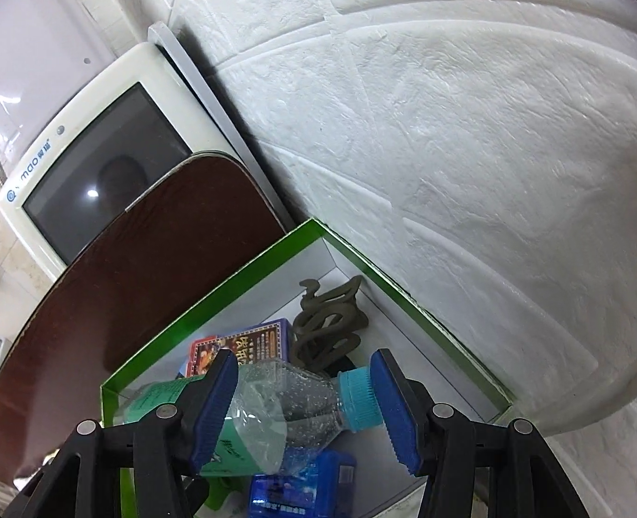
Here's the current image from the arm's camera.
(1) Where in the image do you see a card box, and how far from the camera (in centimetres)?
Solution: (241, 344), 20cm
